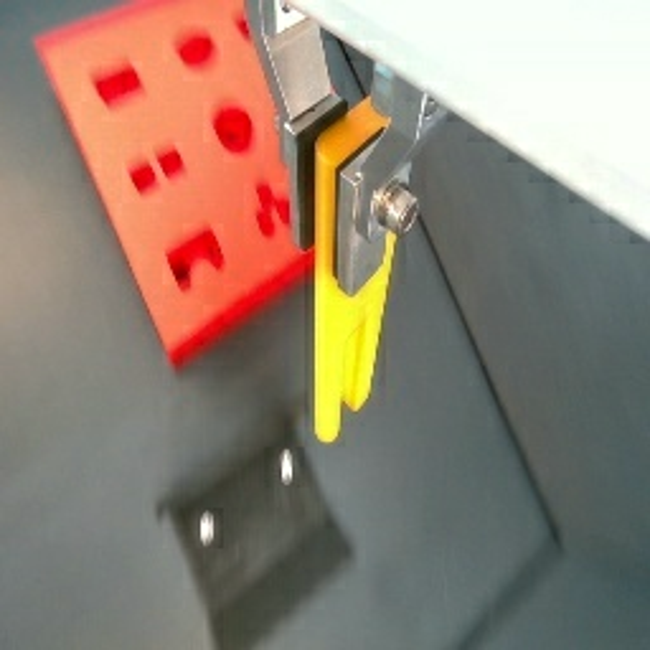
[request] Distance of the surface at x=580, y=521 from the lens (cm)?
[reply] about 39.4 cm
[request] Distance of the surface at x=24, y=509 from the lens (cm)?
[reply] about 30.2 cm
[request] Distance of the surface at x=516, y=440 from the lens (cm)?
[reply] about 41.8 cm
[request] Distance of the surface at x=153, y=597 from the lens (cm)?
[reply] about 31.2 cm
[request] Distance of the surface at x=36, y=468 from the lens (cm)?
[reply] about 31.0 cm
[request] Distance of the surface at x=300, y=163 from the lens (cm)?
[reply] about 13.4 cm
